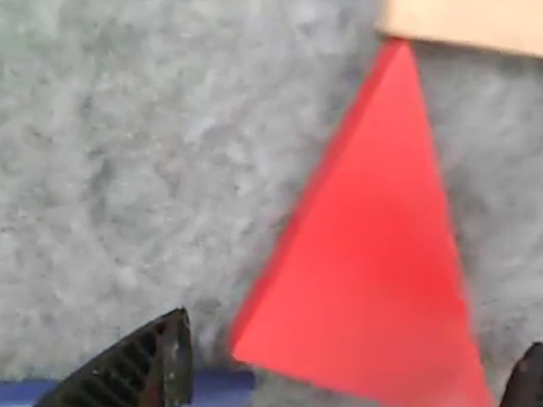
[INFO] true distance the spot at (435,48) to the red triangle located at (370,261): 0.04 metres
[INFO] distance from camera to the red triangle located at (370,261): 0.12 metres
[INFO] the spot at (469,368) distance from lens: 0.13 metres
